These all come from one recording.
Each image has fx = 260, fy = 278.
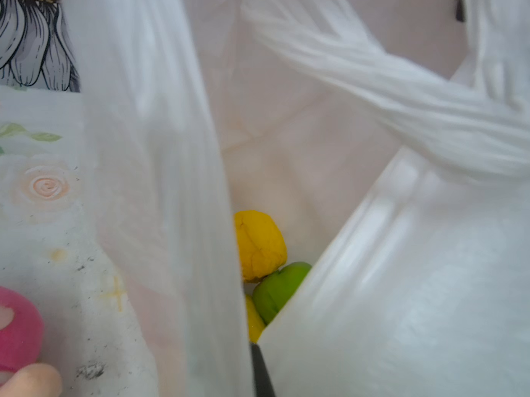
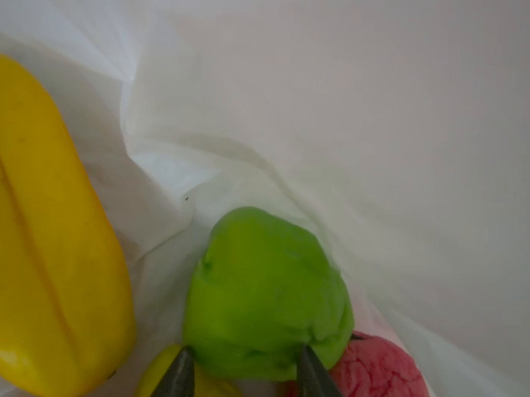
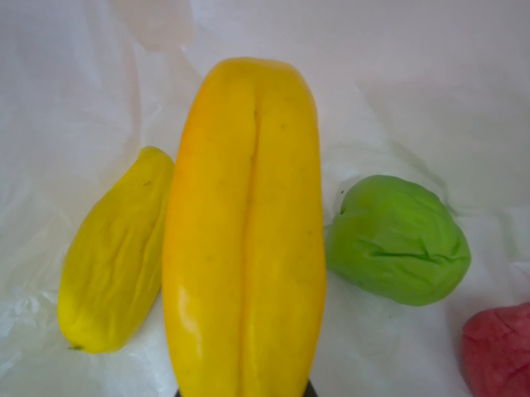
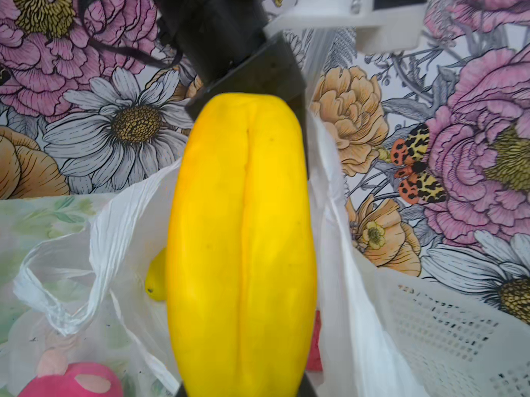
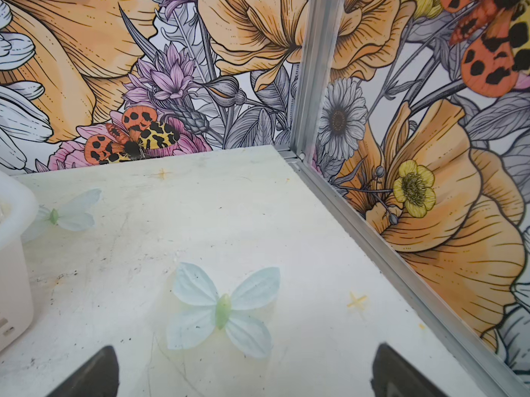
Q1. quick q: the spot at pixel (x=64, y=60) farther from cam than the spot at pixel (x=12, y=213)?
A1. Yes.

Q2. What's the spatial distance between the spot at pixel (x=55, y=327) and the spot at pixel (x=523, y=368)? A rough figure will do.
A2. About 16 inches, straight-line.

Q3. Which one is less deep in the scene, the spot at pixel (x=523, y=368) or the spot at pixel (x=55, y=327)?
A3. The spot at pixel (x=55, y=327) is in front.

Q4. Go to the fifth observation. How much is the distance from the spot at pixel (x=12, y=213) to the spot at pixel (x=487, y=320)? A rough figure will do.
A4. 16 inches or so.

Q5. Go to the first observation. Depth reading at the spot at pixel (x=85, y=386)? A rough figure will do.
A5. The camera is 7 inches from the spot at pixel (x=85, y=386).

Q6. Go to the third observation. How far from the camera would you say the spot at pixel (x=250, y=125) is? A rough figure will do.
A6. Roughly 3 inches.

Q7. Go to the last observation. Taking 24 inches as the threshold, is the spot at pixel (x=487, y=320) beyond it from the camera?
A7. No.

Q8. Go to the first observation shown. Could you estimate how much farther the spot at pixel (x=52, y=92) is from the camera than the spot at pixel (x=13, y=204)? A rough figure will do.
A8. Roughly 5 inches.

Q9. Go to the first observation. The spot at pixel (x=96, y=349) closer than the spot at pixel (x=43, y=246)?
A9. Yes.

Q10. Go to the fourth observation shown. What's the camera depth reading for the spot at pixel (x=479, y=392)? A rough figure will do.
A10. Close to 16 inches.

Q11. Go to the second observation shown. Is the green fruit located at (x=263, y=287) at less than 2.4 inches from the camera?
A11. No.

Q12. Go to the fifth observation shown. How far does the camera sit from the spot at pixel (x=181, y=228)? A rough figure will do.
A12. Its depth is about 12 inches.

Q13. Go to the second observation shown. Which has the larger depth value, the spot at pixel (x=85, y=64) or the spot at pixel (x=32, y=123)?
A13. The farther one is the spot at pixel (x=85, y=64).

